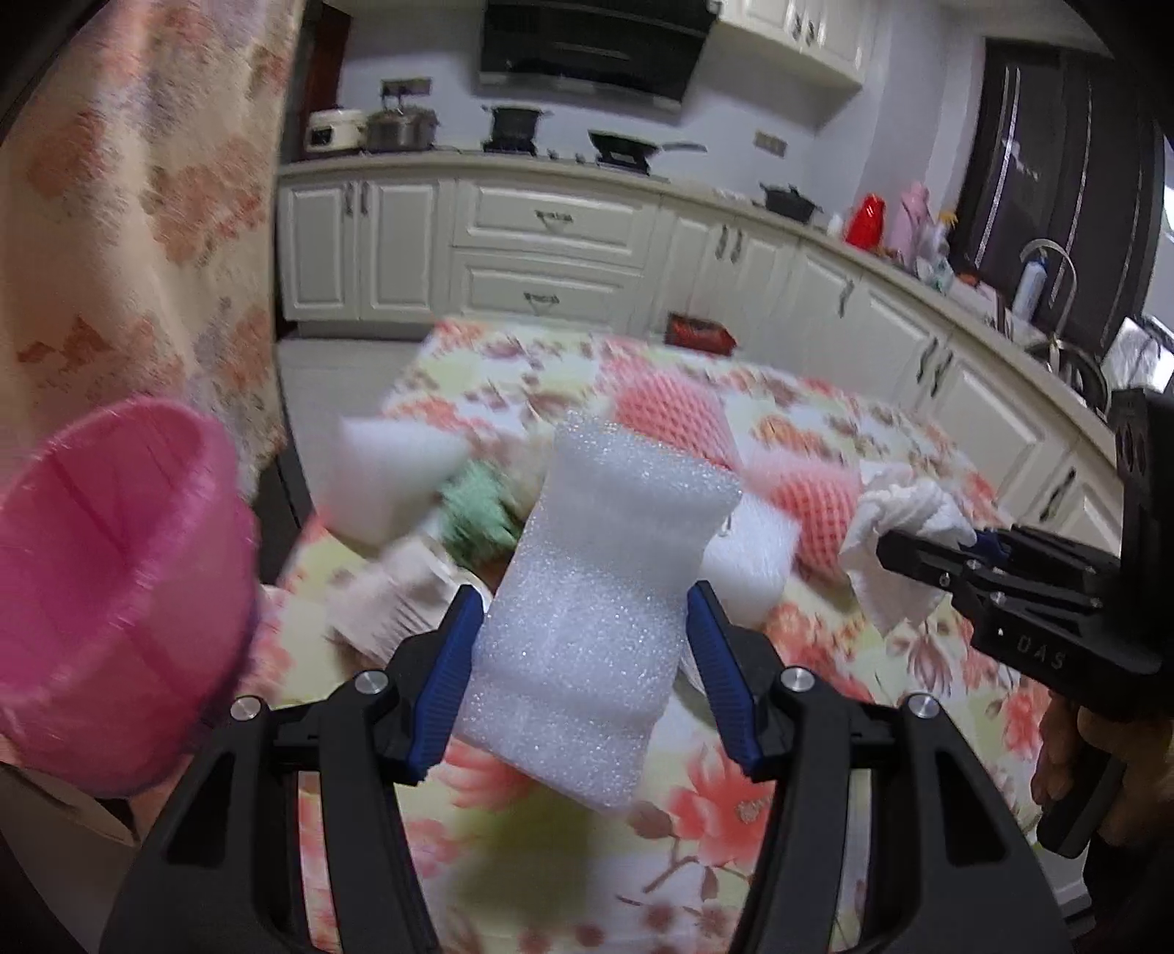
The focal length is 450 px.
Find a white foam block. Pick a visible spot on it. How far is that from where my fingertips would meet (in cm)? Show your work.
Where the fingertips would meet: at (583, 601), depth ≈ 13.1 cm
White foam block: at (577, 654), depth ≈ 10.7 cm
Ahead = object depth - fingertip depth = 10.7 - 13.1 = -2.4 cm
Right of the fingertips ≈ -0.2 cm
Down from the fingertips ≈ 0.8 cm
Total distance = √(ahead² + right² + down²) = √((-2.4)² + (-0.2)² + 0.8²) = 2.5 cm
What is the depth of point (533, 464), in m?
0.247
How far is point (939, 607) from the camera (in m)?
0.286
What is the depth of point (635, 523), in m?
0.117
